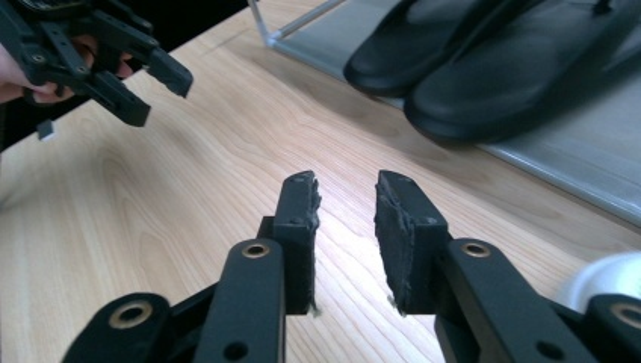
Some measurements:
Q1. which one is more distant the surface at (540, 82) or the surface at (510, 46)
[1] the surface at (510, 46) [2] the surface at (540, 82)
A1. [1] the surface at (510, 46)

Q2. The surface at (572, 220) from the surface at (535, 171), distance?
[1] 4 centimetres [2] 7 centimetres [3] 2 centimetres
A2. [1] 4 centimetres

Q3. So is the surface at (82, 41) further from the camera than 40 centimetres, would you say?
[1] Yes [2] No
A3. [2] No

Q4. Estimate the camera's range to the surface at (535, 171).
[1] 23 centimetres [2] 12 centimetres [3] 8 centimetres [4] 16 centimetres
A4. [1] 23 centimetres

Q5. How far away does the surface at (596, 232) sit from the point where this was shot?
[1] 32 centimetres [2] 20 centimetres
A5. [2] 20 centimetres

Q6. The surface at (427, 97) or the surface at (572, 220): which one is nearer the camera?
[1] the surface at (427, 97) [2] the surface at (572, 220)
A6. [2] the surface at (572, 220)

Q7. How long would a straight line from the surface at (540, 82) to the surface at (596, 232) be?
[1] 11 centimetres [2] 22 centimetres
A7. [1] 11 centimetres

